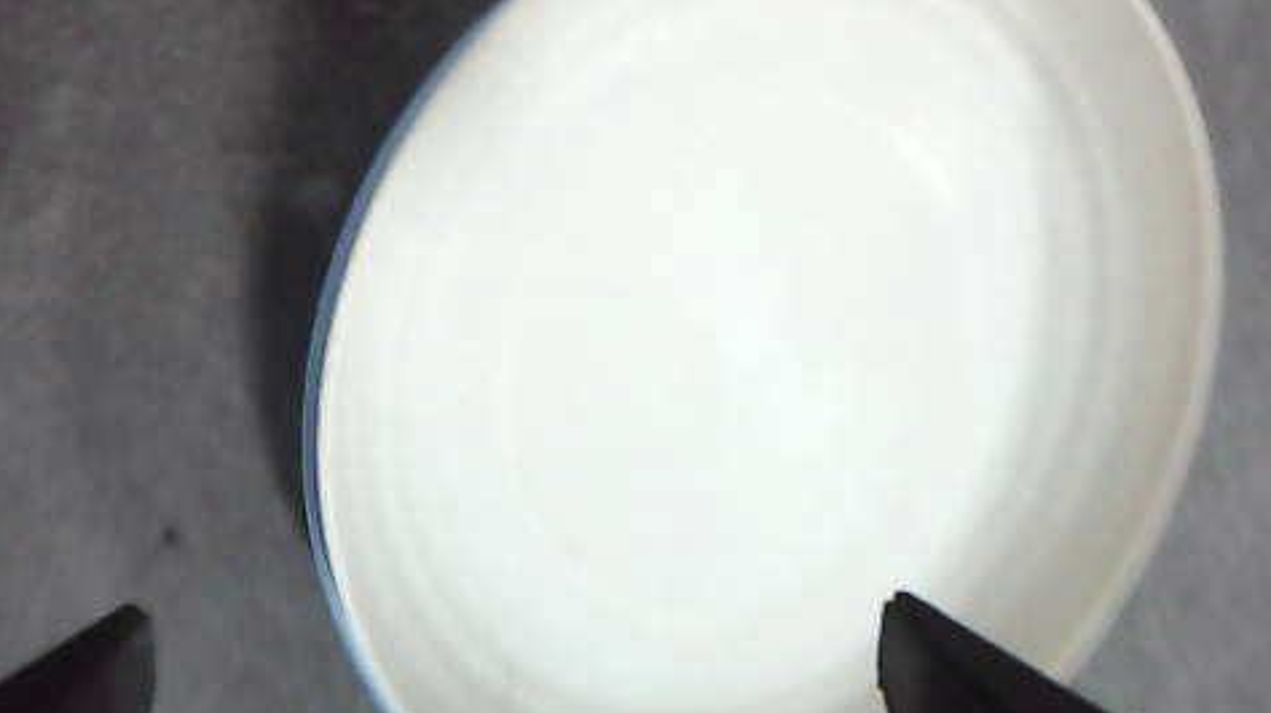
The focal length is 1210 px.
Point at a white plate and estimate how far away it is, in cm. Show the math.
Position in the image: (770, 341)
Edges: (371, 688), (1160, 21)
Apparent size = √((1160 - 371)² + (688 - 21)²) = 1033 px
True size ≈ 21.0 cm
Distance from the camera = focal length · true size / apparent size = 1210 · 21.0 / 1033 = 24.6 cm
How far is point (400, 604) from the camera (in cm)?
23.0
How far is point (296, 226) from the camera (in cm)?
22.3
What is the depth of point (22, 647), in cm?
21.7
